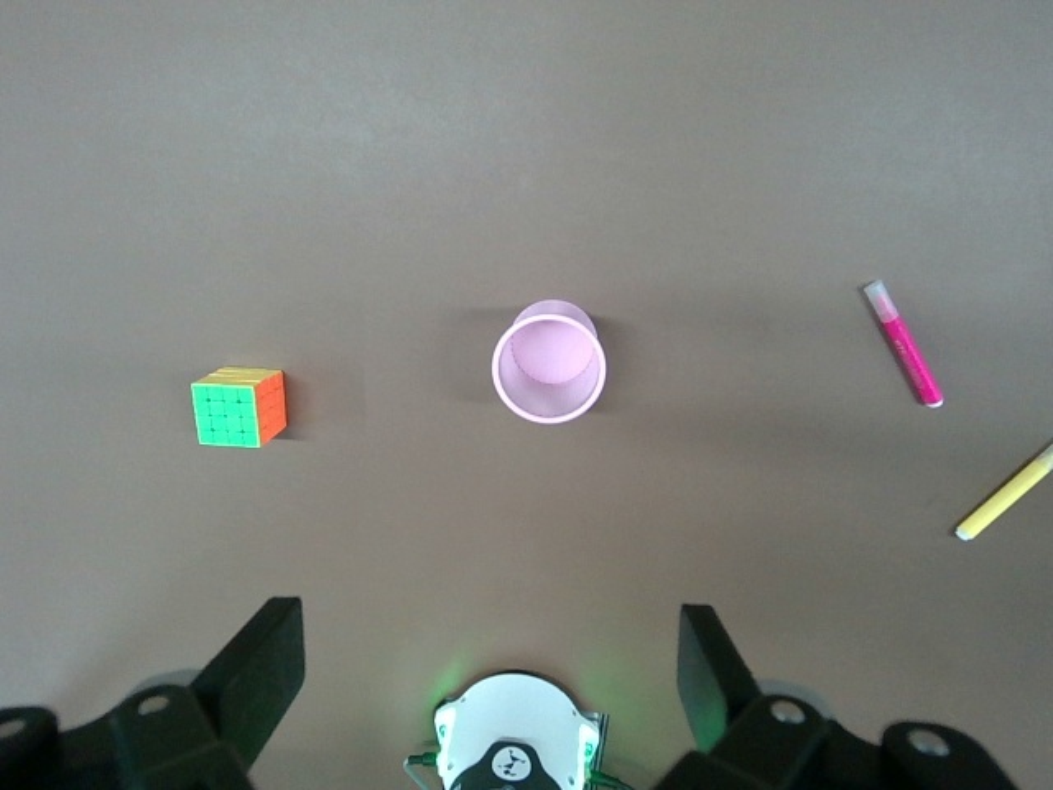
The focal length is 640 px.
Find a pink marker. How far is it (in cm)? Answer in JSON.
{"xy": [894, 325], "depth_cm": 55.7}
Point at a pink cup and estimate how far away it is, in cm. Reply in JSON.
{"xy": [550, 362], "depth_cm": 59.0}
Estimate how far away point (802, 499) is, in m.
0.62
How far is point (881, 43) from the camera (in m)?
0.50
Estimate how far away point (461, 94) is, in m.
0.54
